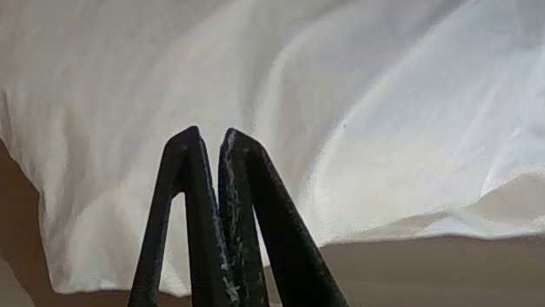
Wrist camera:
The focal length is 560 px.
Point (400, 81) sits 59 cm from the camera.
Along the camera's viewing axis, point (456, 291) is 103 cm out.
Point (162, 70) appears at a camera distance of 59 cm.
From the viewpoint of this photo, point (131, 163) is 61 cm away.
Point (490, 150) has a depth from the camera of 62 cm.
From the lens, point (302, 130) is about 60 cm away.
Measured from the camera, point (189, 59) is 59 cm away.
